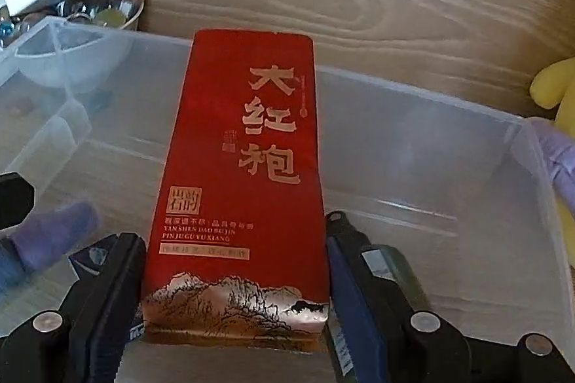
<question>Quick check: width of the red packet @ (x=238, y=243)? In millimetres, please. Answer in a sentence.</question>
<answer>The span of the red packet @ (x=238, y=243) from edge to edge is 53 mm.</answer>
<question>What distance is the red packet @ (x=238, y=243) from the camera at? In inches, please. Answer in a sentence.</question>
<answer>Along the camera's viewing axis, the red packet @ (x=238, y=243) is 4.6 in out.</answer>
